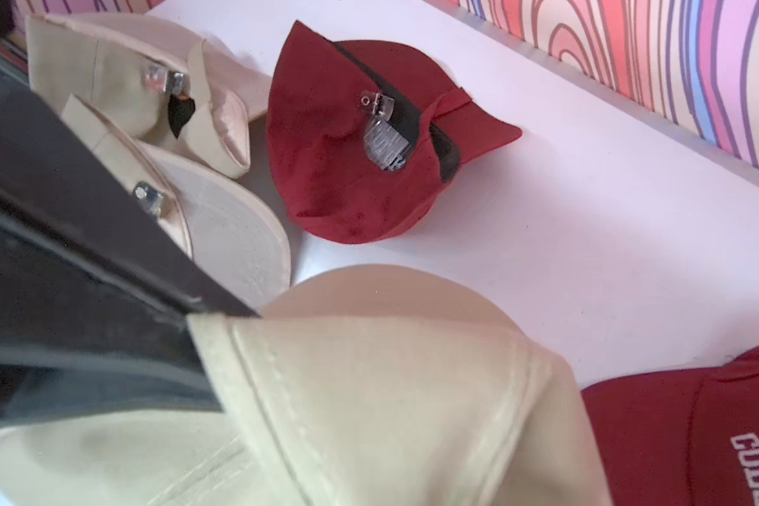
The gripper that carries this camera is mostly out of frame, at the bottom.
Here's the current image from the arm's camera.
**How far to the side of the end effector does the red COLORADO cap located at x=378, y=127 lie? Answer in a sentence.**
With respect to the gripper tips, the lateral displacement of the red COLORADO cap located at x=378, y=127 is 3.9 centimetres to the left.

**How far must the end effector move forward until its tips are level with the red COLORADO cap located at x=378, y=127? Answer in a sentence.**
The approach depth from the fingertips to the red COLORADO cap located at x=378, y=127 is about 35.7 centimetres.

**How far is the red COLORADO cap located at x=378, y=127 from the tool's pointing line, up or down, in the wrist camera image? Answer in a sentence.**
From the hand camera's perspective, the red COLORADO cap located at x=378, y=127 is offset from the gripper centerline by 0.2 centimetres up.

